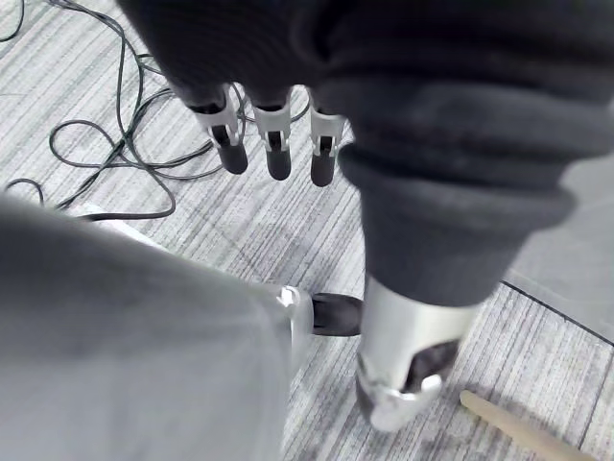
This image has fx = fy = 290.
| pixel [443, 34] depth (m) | 0.042 |
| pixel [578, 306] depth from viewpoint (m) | 0.450 |
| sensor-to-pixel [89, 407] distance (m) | 0.131 |
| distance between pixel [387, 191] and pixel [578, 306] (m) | 0.569 |
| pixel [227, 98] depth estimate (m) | 0.140 |
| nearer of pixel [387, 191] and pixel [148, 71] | pixel [387, 191] |
